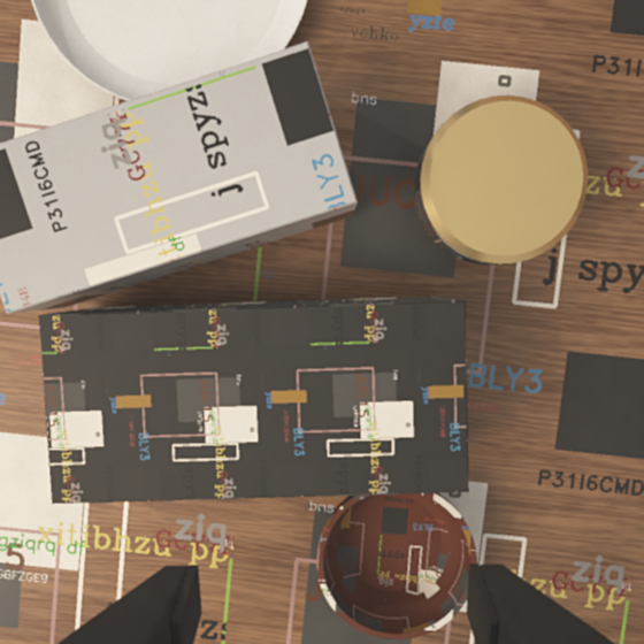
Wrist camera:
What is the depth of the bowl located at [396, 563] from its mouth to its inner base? 2.5 cm
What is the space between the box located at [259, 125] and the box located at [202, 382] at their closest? 0.5 cm
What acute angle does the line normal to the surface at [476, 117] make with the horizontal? 90 degrees
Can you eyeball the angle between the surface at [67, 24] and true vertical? 71 degrees
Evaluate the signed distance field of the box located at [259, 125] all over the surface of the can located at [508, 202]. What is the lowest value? 3.5 cm
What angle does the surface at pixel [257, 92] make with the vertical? 90 degrees
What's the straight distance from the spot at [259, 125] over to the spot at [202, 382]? 12.1 cm
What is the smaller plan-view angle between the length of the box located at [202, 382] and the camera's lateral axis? 2 degrees
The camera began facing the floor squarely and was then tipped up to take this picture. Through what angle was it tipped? 4 degrees
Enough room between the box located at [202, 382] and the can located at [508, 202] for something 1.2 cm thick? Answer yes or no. yes
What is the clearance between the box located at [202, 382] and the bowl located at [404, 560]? 0.8 cm
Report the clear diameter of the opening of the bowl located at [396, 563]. 8.0 cm
